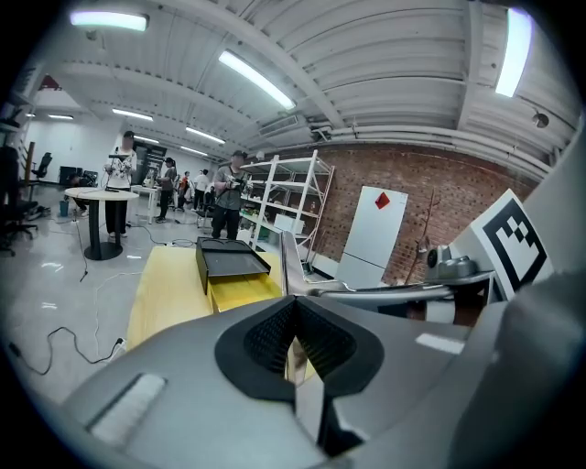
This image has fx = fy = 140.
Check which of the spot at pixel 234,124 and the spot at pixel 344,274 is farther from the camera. spot at pixel 234,124
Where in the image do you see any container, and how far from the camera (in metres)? 229,259, 0.90 meters
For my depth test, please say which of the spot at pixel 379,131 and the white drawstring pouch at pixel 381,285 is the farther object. no white drawstring pouch visible
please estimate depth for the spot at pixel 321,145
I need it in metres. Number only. 5.54
